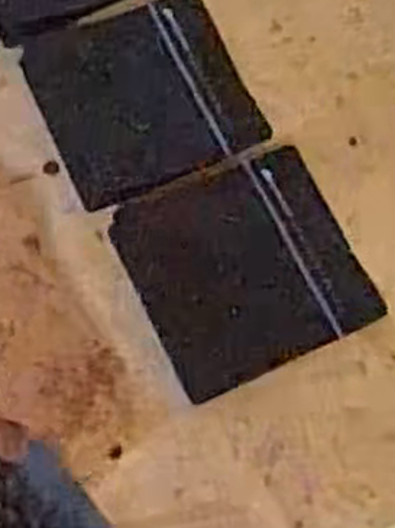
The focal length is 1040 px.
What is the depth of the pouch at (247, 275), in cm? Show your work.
Edges: (146, 313), (337, 222)
True span ≈ 14.2 cm
Span in the image = √((337 − 146)² + (313 − 222)²) = 212 px
Depth = focal length × true span / span in the image = 1040 × 14.2 / 212 = 69.7 cm
